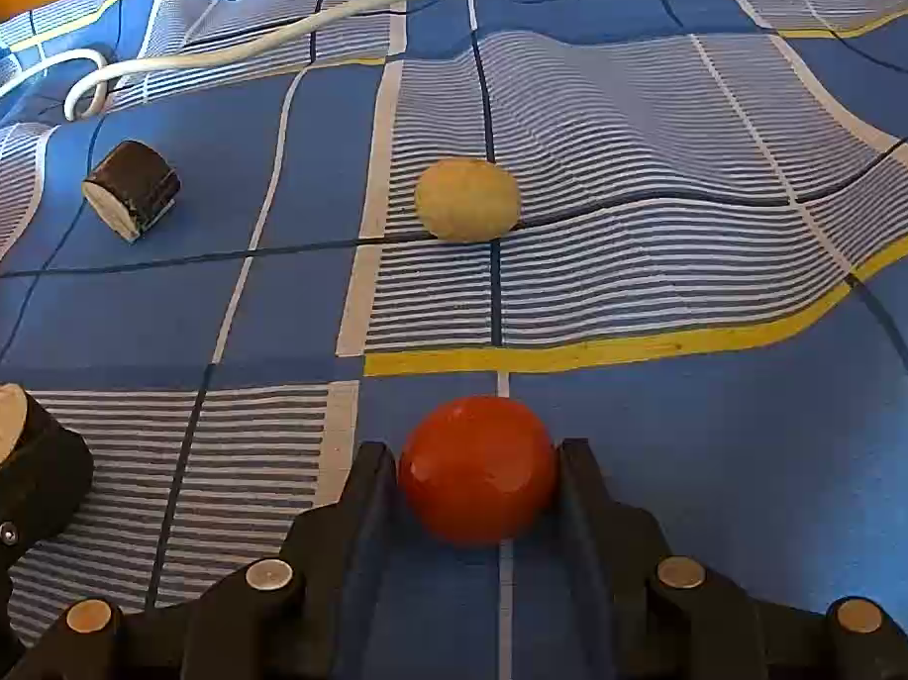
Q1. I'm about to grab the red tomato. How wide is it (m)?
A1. 0.029 m.

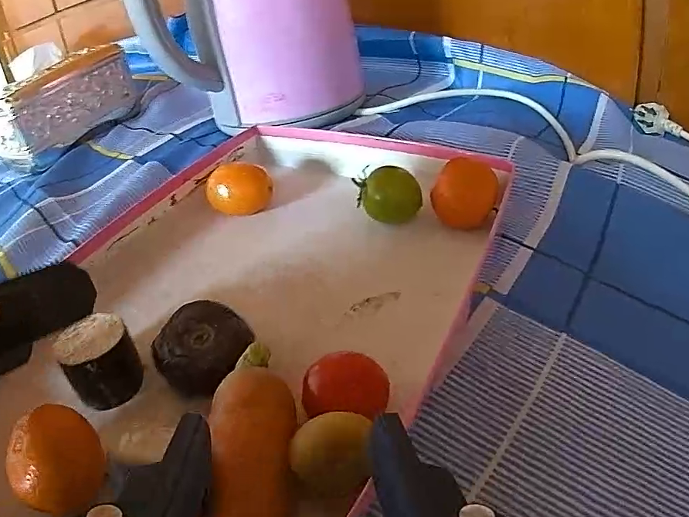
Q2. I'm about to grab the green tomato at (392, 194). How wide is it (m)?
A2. 0.034 m.

